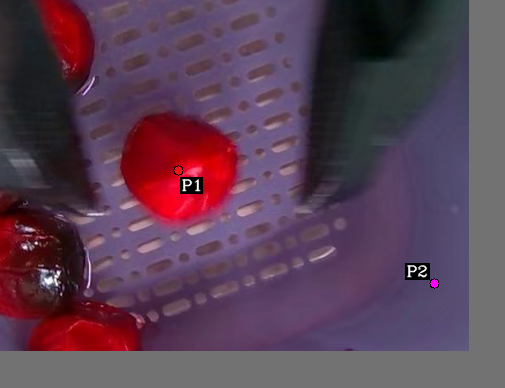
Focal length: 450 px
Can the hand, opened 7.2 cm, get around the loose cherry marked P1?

yes

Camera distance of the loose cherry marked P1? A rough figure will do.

11 cm

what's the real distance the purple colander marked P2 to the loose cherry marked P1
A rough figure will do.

8 cm

